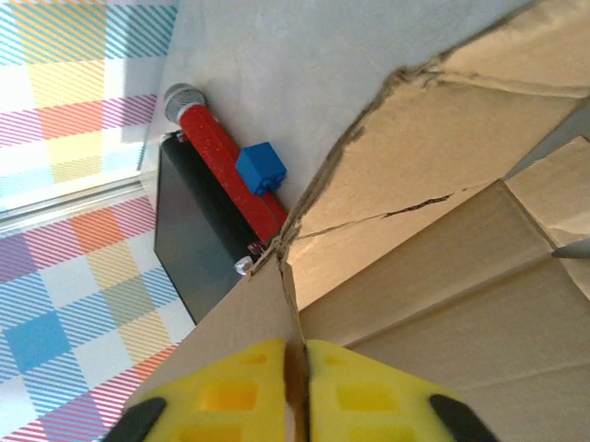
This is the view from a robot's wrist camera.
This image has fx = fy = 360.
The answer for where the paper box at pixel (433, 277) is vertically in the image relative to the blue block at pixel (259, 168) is down.
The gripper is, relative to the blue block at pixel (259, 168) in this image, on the right.
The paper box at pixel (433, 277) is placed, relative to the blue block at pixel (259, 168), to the right in this shot.
